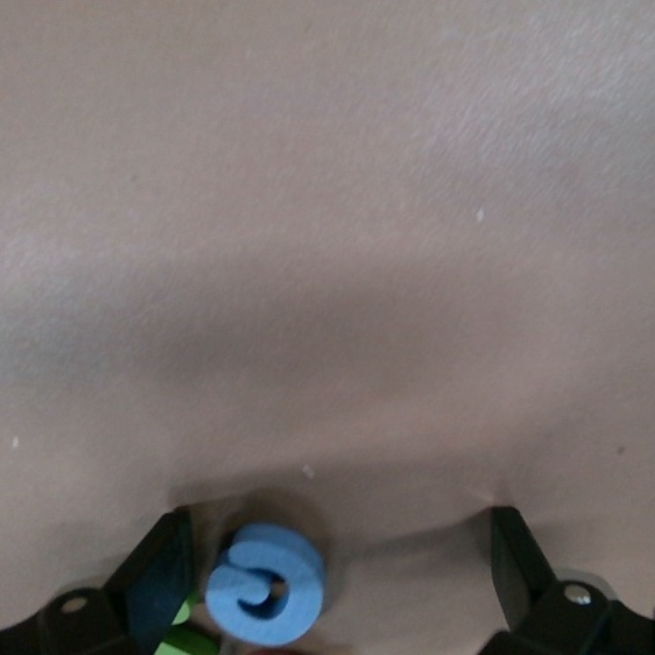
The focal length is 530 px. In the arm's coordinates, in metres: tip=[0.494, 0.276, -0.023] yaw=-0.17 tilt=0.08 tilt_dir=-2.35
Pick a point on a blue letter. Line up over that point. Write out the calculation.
Blue letter: at (266, 583)
Spot straight below the gripper: (341, 521)
Gap right in the picture ≈ -0.018 m
Gap up in the picture ≈ -0.003 m
Picture right, in the arm's axes = (cos(yaw), sin(yaw)) = (cos(-0.17), sin(-0.17)) = (0.986, -0.169)
Picture up, in the arm's axes = (-sin(yaw), cos(yaw)) = (0.169, 0.986)
Move = gap right × picture right + gap up × picture up = -0.018 × (0.986, -0.169) + (-0.003) × (0.169, 0.986) = (-0.018, 0.000) m
New position = tip + move = (0.494, 0.276) + (-0.018, 0.000) = (0.476, 0.276) m
Distance to move = √((-0.018)² + 0.000²) = 0.018 m
Lined up before the move (within 0.02 m)? 0.018 < 0.02, so yes
